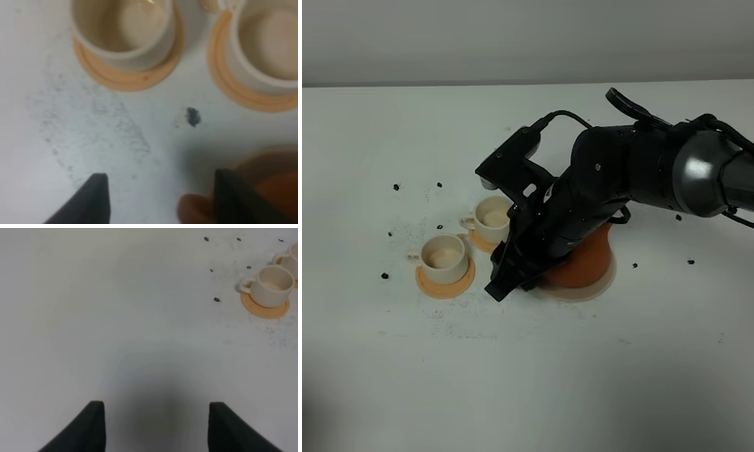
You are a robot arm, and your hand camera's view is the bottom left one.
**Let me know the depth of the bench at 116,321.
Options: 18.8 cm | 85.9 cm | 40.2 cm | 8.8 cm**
40.2 cm

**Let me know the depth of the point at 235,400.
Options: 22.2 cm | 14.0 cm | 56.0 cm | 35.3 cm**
35.3 cm

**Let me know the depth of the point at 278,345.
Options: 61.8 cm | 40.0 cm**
40.0 cm

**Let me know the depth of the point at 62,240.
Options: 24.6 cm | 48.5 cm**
48.5 cm

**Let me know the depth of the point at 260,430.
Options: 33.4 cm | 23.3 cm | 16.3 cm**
33.4 cm

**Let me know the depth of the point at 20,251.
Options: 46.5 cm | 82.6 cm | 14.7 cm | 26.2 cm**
46.5 cm

